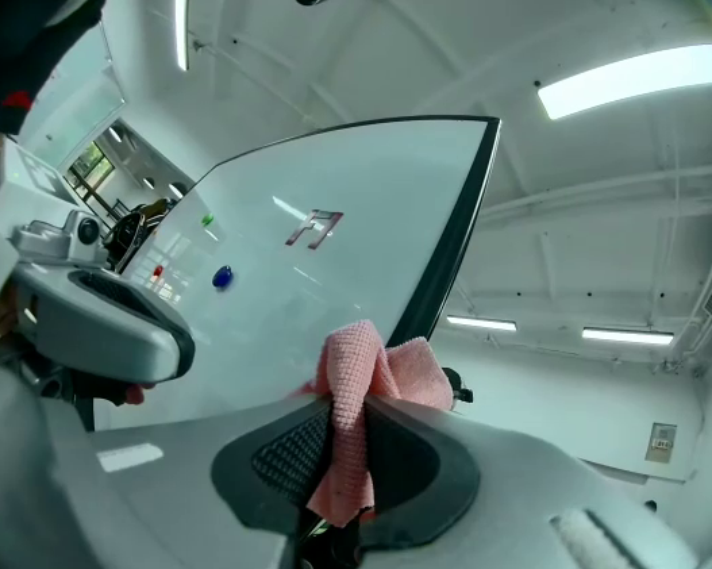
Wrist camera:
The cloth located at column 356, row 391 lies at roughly 3.6 in from the camera.
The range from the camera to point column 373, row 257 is 6.8 in.
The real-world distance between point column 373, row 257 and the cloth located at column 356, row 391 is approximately 4.4 in.
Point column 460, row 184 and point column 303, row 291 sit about 7.5 in from each other.
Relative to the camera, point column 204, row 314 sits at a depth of 8.3 in.
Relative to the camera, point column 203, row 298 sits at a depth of 9.0 in.
